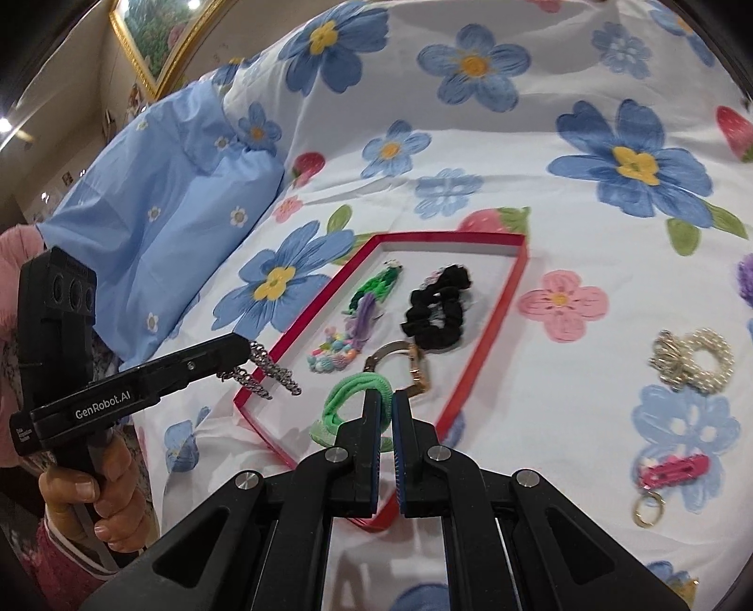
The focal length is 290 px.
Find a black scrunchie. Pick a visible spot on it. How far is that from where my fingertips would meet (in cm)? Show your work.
Where the fingertips would meet: pixel (384, 402), depth ≈ 12.9 cm
Black scrunchie: pixel (453, 281), depth ≈ 24.6 cm
Forward = object depth - fingertip depth = 24.6 - 12.9 = 11.7 cm
Right of the fingertips ≈ 6.1 cm
Down from the fingertips ≈ -7.3 cm
Distance = sqrt(forward^2 + right^2 + down^2) = sqrt(11.7^2 + 6.1^2 + (-7.3)^2) = 15.1 cm
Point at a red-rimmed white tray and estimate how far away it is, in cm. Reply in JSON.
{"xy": [495, 259], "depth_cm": 28.7}
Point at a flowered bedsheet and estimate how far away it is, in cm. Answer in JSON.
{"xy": [589, 128], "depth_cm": 28.4}
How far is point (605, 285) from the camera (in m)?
0.202
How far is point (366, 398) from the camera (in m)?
0.116
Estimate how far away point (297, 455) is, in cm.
22.7
